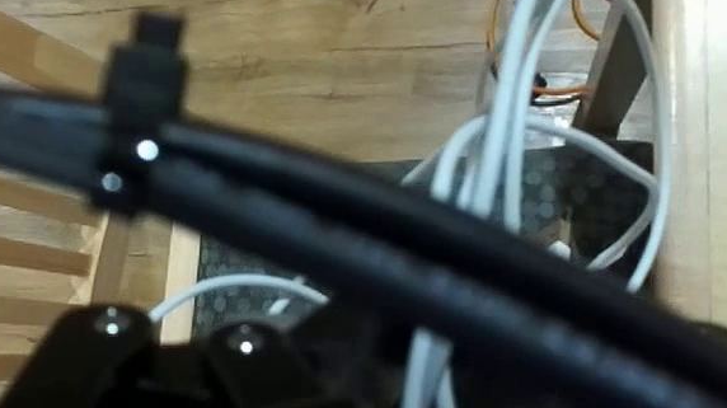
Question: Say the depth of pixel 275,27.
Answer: It's about 4.8 ft away.

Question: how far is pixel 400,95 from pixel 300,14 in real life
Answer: My estimate is 0.7 ft.

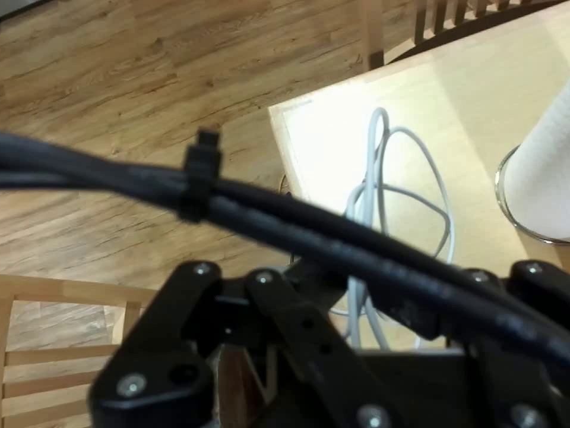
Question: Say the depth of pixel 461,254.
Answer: It's about 2.0 ft away.

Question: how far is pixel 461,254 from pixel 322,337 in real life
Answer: My estimate is 1.8 ft.

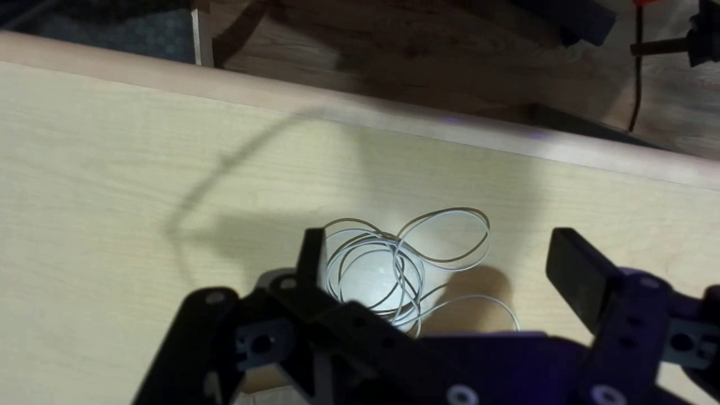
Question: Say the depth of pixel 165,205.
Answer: It's about 1.5 ft away.

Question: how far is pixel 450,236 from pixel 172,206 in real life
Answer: My estimate is 1.0 ft.

